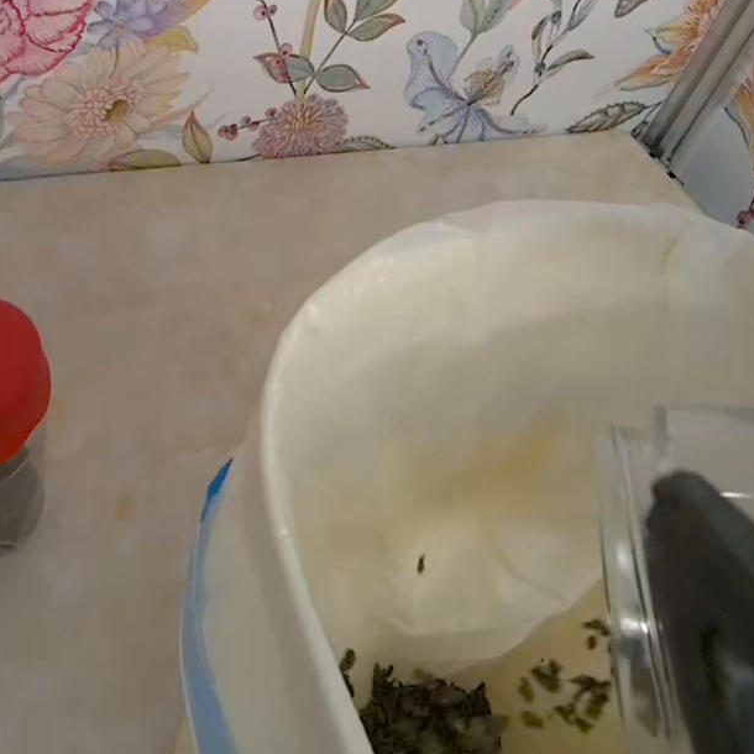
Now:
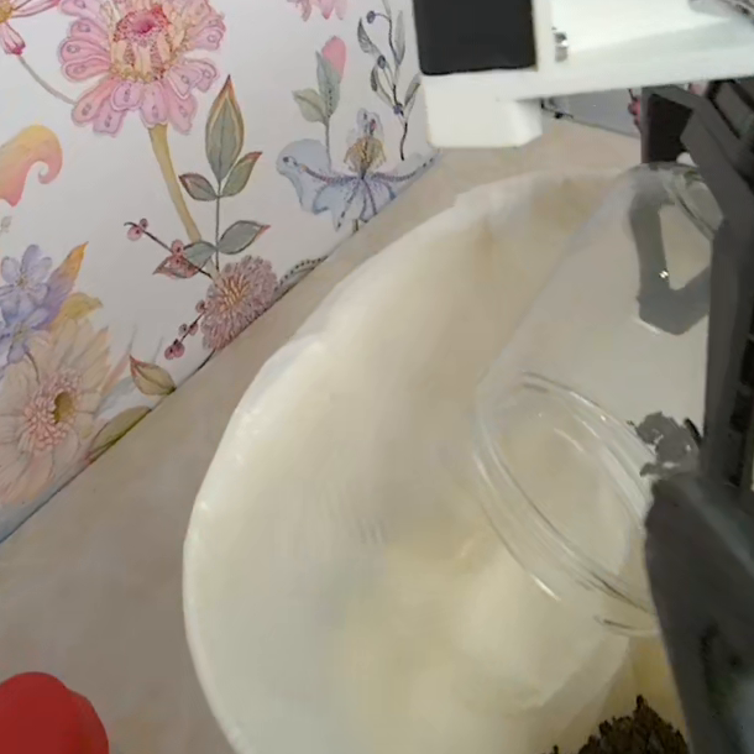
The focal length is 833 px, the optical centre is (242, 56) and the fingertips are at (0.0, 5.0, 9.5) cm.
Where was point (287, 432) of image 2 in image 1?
[400, 295]
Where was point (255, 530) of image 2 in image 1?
[328, 355]
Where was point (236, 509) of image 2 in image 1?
[331, 329]
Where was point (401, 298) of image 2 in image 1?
[552, 254]
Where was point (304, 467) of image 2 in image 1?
[389, 333]
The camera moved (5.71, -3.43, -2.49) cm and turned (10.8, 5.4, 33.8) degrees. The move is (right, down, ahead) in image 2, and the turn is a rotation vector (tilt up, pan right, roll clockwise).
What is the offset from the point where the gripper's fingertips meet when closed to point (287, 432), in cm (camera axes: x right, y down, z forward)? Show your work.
Same point in image 1: (400, 295)
Lens distortion: small
Without the rotation = (400, 295) rotated by (-10.8, -5.4, -33.8) degrees = (487, 345)
Disparity in x = 487 - 287 = 200 px
Pixels from centre = 487 - 242 = 245 px
Depth = (focal length * move right - pixels from centre * move ahead) / disparity = (833 * 5.71 - 245 * (-2.49)) / 200 = (4756.43 - (-610.05)) / 200 = 5366.48 / 200 = 26.8 cm
Right of the camera ~ 1.4 cm
Down from the camera ~ 11.4 cm
From the fingertips = (right, down, depth) - fingertips = (1.4, 11.4, 26.8) - (0.0, 5.0, 9.5) = (1.4, 6.4, 17.3) cm
Between the fingers? no
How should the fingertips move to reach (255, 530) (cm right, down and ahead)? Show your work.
Same point in image 1: (328, 355)
Lens distortion: small
Without the rotation = (328, 355) rotated by (-10.8, -5.4, -33.8) degrees = (466, 446)
Disparity in x = 466 - 255 = 211 px
Pixels from centre = 466 - 242 = 224 px
Depth = (focal length * move right - pixels from centre * move ahead) / disparity = (833 * 5.71 - 224 * (-2.49)) / 211 = (4756.43 - (-557.76)) / 211 = 5314.19 / 211 = 25.2 cm
Right of the camera ~ 0.4 cm
Down from the camera ~ 13.5 cm
From the fingertips = (right, down, depth) - fingertips = (0.4, 13.5, 25.2) - (0.0, 5.0, 9.5) = (0.4, 8.5, 15.7) cm
Between the fingers? no
